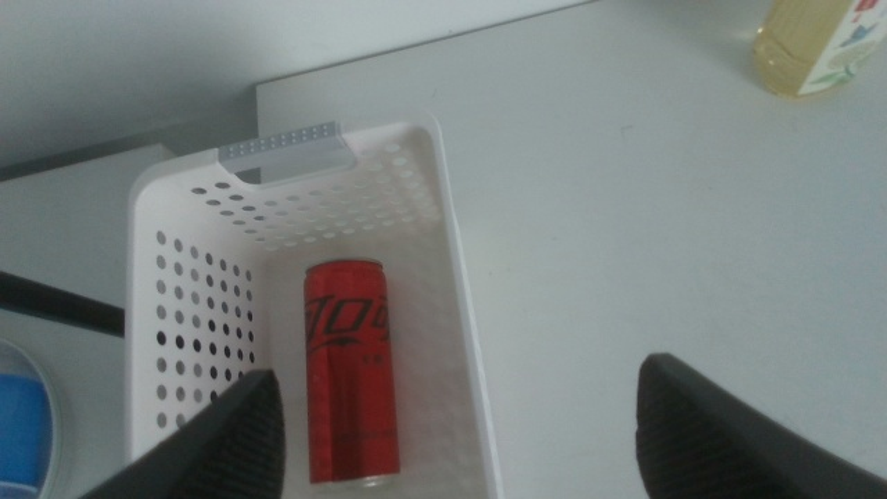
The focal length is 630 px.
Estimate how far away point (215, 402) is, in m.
0.10
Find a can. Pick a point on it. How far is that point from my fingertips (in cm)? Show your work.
Where the fingertips would meet: at (469, 403), depth ≈ 11.9 cm
Can: at (349, 369), depth ≈ 39.0 cm
Forward = object depth − fingertip depth = 39.0 − 11.9 = 27.1 cm
Right of the fingertips ≈ -6.6 cm
Down from the fingertips ≈ 4.4 cm
Distance = √(forward² + right² + down²) = √(27.1² + (-6.6)² + 4.4²) = 28.2 cm
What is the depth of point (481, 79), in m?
0.51
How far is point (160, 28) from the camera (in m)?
0.47
